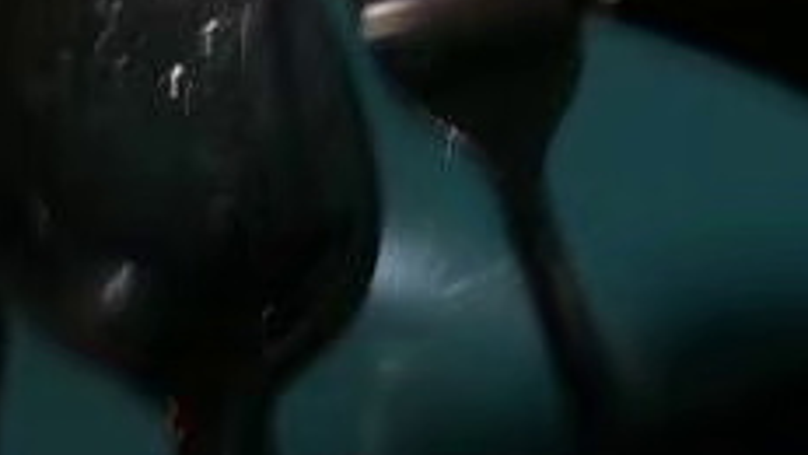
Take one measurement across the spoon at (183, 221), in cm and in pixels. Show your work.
Physical size ≈ 3.7 cm
Edge pixels: (20, 303), (361, 133)
Size in the image = √((361 - 20)² + (303 - 133)²) = 381 px
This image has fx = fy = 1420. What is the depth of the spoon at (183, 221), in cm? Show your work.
Depth = focal length × physical size / size in the image = 1420 × 3.7 / 381 = 13.8 cm
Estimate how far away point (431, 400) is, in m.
0.148
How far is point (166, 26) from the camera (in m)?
0.142
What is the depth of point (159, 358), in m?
0.136
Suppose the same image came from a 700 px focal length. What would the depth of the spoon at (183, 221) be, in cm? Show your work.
Depth = focal length × physical size / size in the image = 700 × 3.7 / 381 = 6.8 cm
